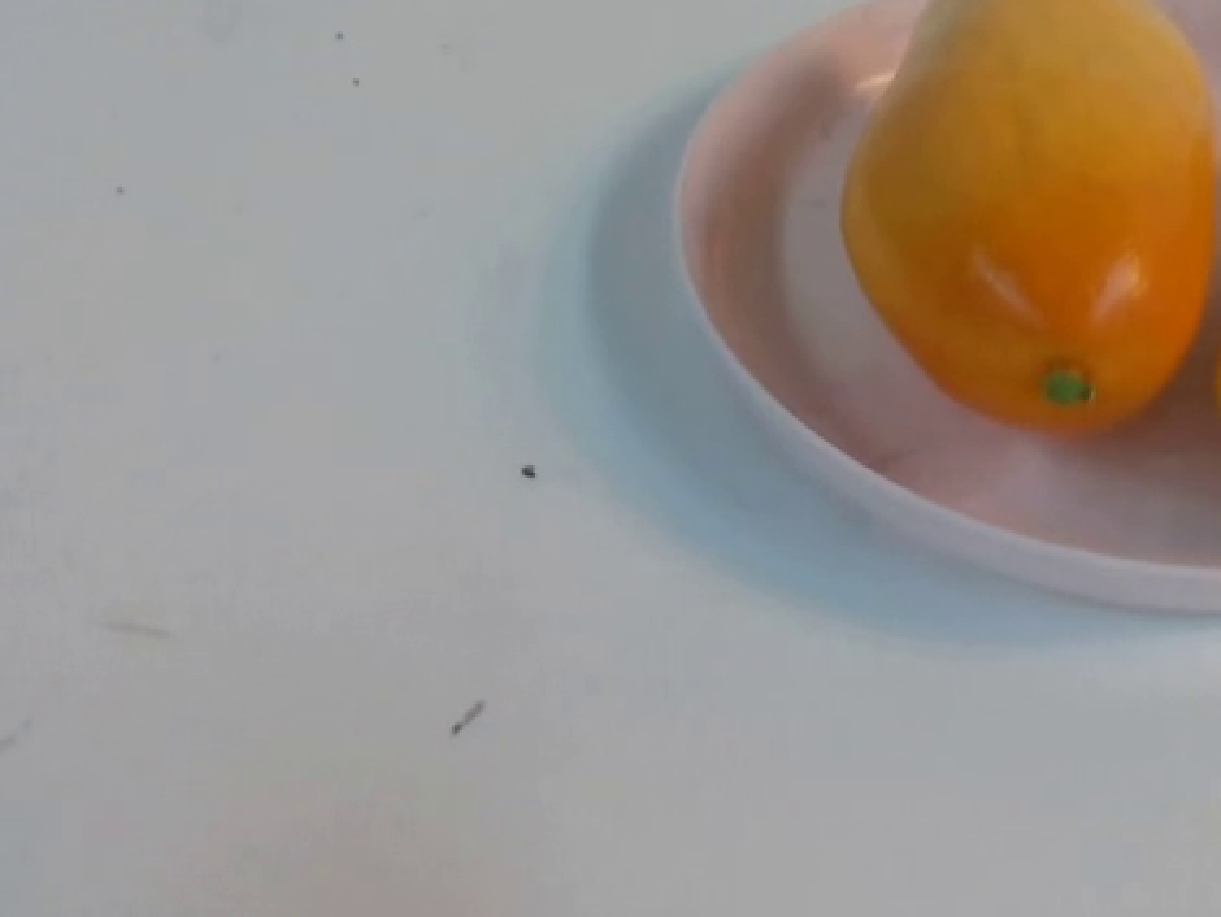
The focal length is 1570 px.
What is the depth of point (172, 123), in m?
0.359
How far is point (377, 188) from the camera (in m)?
0.344
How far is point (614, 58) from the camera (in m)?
0.386
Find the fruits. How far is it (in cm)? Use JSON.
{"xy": [1040, 185], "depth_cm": 25.6}
